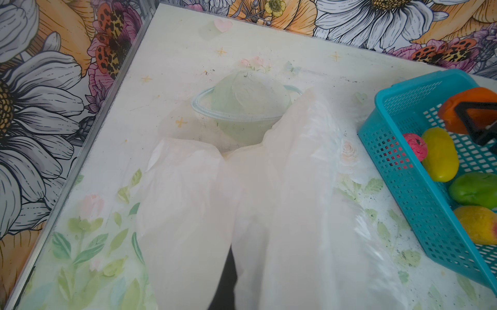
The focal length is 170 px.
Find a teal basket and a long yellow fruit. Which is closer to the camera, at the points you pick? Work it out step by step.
Teal basket: pixel (409, 102), depth ~ 41.4 cm
Long yellow fruit: pixel (440, 163), depth ~ 36.8 cm
Comparison: 36.8 < 41.4
Answer: long yellow fruit
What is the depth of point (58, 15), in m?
0.29
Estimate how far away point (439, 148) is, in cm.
37.6
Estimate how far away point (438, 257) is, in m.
0.32
